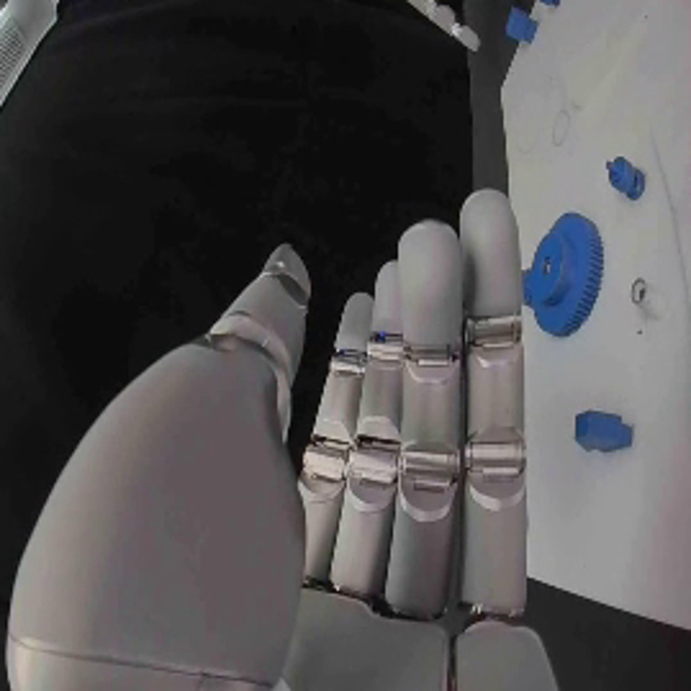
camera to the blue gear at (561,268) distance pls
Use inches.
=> Roughly 7.0 in from the viewpoint.
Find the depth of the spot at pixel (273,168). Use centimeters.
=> I'd say 67.6 cm.
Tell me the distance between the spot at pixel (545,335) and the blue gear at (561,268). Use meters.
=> My estimate is 0.044 m.
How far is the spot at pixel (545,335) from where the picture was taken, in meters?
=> I'd say 0.211 m.
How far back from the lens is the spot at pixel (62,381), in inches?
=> Around 20.2 in.
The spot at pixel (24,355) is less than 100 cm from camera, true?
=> yes
